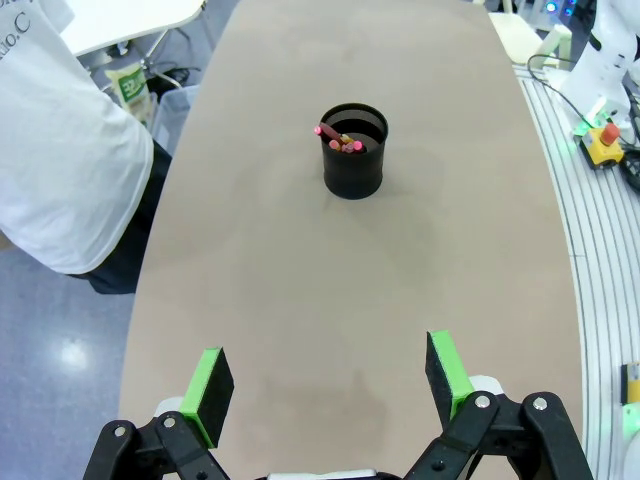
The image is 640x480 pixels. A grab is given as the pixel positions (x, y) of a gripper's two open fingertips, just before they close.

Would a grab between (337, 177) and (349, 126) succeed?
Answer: Yes

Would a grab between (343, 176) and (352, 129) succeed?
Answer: Yes

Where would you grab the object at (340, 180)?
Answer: [[311, 143], [386, 154]]

